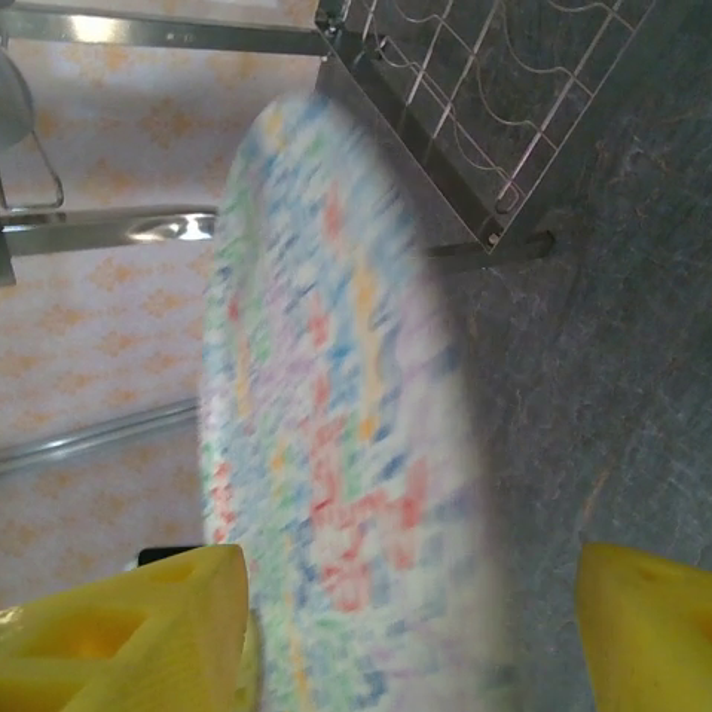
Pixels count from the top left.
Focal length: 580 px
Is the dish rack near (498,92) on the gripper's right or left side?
right
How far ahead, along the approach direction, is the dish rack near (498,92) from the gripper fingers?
40.9 centimeters
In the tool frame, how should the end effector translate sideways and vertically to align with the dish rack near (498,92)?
right 6.6 centimeters and up 5.7 centimeters
